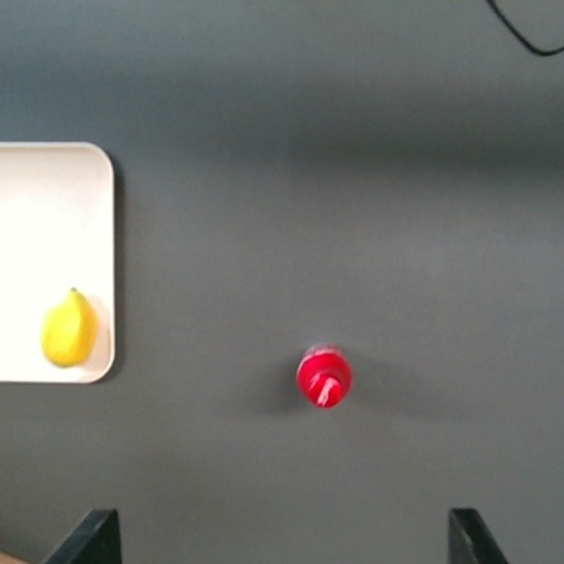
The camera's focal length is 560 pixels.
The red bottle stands 178 millimeters high.
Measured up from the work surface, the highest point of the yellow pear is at 37 millimeters.
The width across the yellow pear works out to 67 millimeters.
